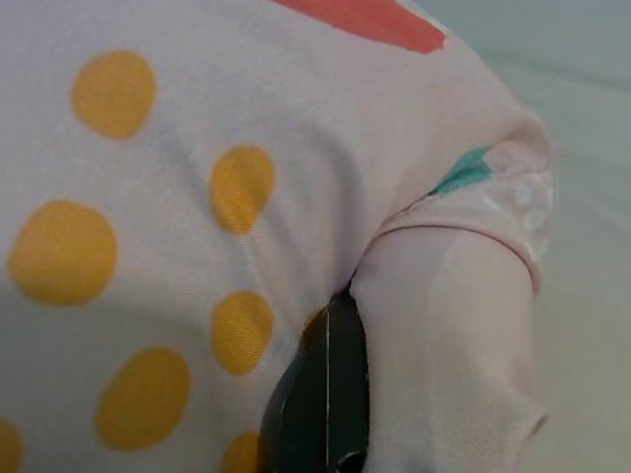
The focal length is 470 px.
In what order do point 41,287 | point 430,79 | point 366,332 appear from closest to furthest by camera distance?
point 41,287 < point 366,332 < point 430,79

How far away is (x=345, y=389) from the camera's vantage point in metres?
0.072

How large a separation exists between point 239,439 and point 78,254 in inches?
1.57

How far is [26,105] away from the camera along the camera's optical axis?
6.5 centimetres

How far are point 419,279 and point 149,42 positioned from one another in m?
0.060

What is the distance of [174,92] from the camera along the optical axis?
0.071m

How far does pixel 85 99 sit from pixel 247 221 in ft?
0.095

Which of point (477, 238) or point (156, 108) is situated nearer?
point (156, 108)

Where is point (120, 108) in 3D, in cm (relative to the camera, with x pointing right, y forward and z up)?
(-2.8, 6.8, 1.8)

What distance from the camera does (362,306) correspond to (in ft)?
0.286

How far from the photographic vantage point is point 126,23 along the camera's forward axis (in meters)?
0.070

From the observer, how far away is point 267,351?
8.1 cm

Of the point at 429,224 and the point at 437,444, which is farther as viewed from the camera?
the point at 429,224

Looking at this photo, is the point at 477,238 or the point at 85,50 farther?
the point at 477,238

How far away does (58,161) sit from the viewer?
0.064m

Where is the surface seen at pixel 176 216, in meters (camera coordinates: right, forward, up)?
(-0.021, 0.070, 0.003)

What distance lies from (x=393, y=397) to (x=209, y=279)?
3.3cm

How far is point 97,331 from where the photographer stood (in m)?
0.065

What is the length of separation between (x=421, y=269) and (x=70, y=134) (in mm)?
62

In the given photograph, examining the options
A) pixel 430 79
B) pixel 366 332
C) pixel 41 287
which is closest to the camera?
pixel 41 287

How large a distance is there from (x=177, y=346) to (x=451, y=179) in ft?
0.241

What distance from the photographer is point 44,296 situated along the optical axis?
0.063m

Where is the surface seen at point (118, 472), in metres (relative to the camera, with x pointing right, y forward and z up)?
(-0.029, 0.069, -0.034)
